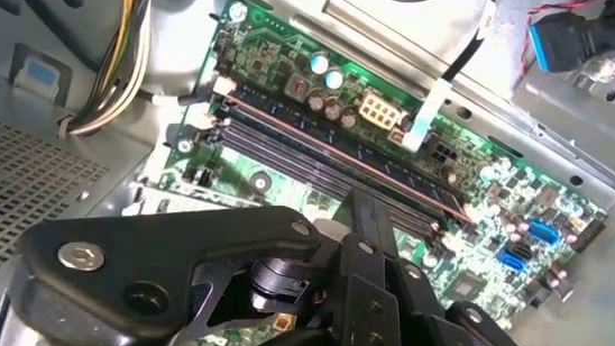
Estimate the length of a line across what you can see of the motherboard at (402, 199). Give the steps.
True span ≈ 23.6 cm
Edges: (196, 104), (569, 276)
Span in the image = √((569 − 196)² + (276 − 104)²) = 411 px
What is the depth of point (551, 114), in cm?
20.2
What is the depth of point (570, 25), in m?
0.17
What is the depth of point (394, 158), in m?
0.24
